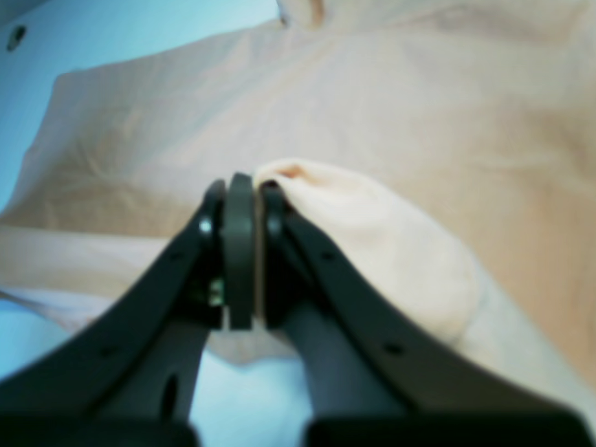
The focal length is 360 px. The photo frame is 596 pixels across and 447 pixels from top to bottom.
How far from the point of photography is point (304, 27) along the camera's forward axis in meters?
0.334

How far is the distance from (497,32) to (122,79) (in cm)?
41.4

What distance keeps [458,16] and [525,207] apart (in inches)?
6.03

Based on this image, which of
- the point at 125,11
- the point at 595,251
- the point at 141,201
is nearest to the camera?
the point at 595,251

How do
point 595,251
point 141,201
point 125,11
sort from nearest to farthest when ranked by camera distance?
point 595,251 < point 141,201 < point 125,11

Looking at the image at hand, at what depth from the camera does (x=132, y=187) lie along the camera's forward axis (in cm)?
36.3

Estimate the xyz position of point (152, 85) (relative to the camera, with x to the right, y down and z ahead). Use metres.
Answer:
(-0.176, -0.167, 0.410)

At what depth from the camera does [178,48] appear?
412 mm

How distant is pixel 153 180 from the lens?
0.354 meters

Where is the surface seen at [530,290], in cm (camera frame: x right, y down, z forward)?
(12.1, 3.5, 20.4)

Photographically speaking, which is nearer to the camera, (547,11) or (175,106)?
(547,11)

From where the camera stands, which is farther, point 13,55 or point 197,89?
point 13,55

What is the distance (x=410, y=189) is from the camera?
0.798ft

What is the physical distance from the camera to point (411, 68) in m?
0.276

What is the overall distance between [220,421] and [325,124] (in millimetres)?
237

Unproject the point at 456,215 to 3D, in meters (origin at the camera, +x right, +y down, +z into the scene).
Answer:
(0.094, -0.005, 0.228)

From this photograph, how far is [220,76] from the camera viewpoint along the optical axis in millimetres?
364

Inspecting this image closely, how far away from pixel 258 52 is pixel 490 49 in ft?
0.657

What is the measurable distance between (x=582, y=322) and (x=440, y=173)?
0.106 metres

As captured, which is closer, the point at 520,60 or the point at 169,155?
the point at 520,60

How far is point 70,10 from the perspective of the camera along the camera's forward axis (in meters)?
0.596

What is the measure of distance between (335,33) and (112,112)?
0.292 m

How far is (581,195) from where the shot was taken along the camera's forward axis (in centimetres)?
20.9
